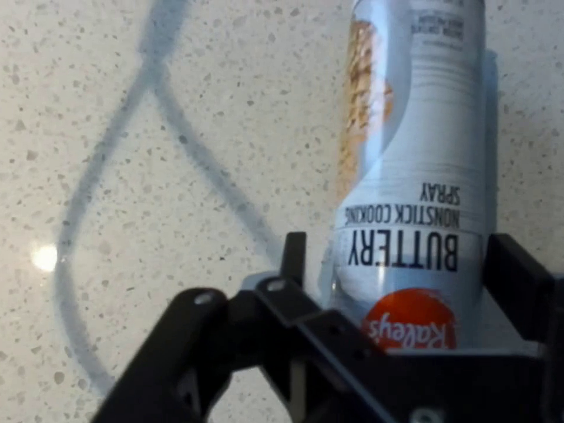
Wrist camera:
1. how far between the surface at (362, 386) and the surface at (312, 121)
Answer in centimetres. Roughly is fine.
15
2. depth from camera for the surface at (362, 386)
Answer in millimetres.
76
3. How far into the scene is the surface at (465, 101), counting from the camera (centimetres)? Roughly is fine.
15
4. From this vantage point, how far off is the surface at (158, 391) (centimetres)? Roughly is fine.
9
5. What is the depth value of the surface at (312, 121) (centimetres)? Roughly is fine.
21
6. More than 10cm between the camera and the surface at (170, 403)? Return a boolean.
false
